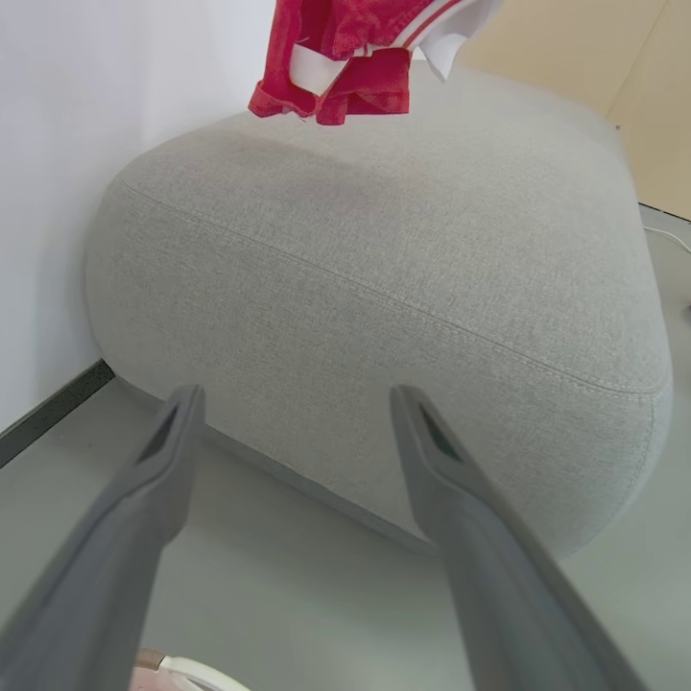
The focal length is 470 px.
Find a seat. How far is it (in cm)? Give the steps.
Position in the image: (385, 249)
Edges: (154, 148), (670, 418)
Apparent size = sqrt((670 - 154)^2 + (418 - 148)^2) = 582 px
Actual size: about 51.8 cm
Distance = focal length * actual size / apparent size = 470 * 51.8 / 582 = 41.8 cm
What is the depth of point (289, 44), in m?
0.360
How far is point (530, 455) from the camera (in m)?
0.362
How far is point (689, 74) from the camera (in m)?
1.494
